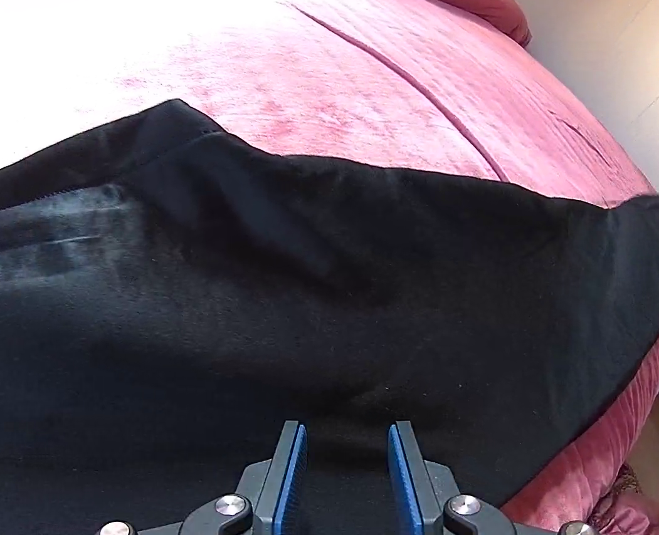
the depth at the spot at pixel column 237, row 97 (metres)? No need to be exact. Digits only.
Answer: 0.27
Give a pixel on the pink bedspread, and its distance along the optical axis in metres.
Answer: column 355, row 66, 0.36m
